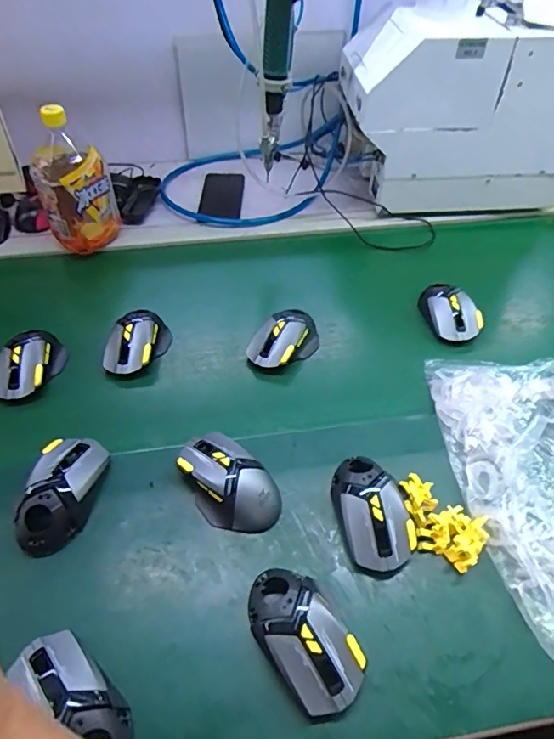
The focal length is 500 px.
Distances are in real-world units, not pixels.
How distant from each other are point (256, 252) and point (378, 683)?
2.031ft

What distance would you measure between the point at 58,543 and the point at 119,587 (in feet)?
0.241

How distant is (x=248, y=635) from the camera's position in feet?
1.424

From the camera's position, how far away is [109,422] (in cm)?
62.0

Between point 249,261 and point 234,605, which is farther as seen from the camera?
point 249,261

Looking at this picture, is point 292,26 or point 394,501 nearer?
point 394,501

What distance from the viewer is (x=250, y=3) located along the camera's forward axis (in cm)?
59.4

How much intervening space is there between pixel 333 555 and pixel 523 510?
0.195 m

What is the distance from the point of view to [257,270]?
797 mm

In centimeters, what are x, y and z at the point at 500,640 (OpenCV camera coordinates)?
(19.4, 23.5, 43.3)

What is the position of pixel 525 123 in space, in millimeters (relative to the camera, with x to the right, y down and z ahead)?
(373, -370, 748)

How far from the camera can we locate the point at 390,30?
0.747 metres

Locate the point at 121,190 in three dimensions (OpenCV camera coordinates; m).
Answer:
(-0.273, -0.313, 0.871)

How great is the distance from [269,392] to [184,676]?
319 mm

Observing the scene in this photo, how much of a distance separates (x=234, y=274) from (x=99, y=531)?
436mm

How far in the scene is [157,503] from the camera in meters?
0.521

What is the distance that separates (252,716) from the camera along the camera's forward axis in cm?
40.0

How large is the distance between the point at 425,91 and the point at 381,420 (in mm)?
483

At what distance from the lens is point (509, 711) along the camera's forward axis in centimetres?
39.8

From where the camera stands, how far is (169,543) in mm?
490

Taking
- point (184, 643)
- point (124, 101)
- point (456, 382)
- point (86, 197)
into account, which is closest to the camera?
point (184, 643)

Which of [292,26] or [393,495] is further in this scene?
[292,26]

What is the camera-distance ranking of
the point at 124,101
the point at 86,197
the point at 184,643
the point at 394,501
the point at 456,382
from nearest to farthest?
the point at 184,643 < the point at 394,501 < the point at 456,382 < the point at 86,197 < the point at 124,101
